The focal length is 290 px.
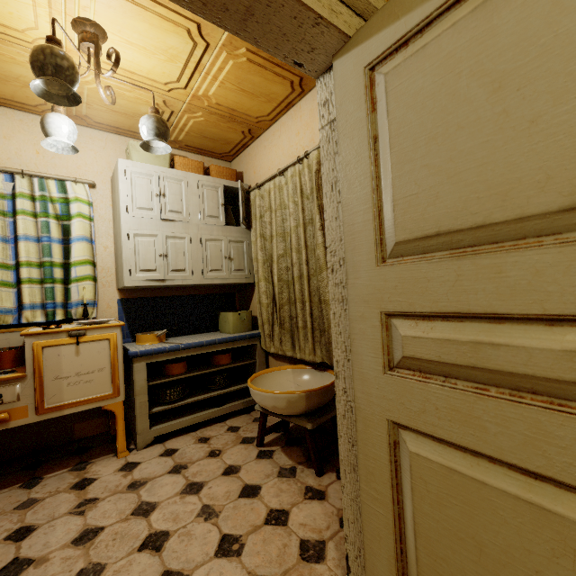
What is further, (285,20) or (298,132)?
(298,132)

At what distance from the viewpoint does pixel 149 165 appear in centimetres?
265

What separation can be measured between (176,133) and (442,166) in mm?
2966

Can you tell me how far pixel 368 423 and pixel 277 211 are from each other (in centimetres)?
207

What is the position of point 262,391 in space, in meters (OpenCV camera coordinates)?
(-0.17, 0.71, 1.96)

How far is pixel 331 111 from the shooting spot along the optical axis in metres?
1.17

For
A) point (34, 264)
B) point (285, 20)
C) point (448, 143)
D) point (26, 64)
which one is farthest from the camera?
point (34, 264)

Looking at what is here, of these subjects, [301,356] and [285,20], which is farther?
[301,356]

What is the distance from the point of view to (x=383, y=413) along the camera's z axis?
99 cm

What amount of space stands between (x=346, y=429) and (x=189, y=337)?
88.8 inches

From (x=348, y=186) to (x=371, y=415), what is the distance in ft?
2.74

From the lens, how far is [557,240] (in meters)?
0.63

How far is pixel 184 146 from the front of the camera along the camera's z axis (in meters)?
3.23

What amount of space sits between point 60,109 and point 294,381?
103 inches

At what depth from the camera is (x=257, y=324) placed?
3.31m

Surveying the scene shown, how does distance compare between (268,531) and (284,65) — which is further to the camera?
(284,65)

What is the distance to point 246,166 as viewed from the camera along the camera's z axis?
3381mm

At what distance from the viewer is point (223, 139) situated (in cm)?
315

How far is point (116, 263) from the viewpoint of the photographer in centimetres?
282

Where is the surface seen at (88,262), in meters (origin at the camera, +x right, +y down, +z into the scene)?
(-1.83, -0.24, 2.64)

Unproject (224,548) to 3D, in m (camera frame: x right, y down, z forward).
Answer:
(-0.31, 1.26, 1.39)

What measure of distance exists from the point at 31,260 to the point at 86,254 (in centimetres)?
39

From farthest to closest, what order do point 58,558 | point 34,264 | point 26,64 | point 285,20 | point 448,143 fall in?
point 34,264 > point 26,64 > point 58,558 > point 285,20 > point 448,143
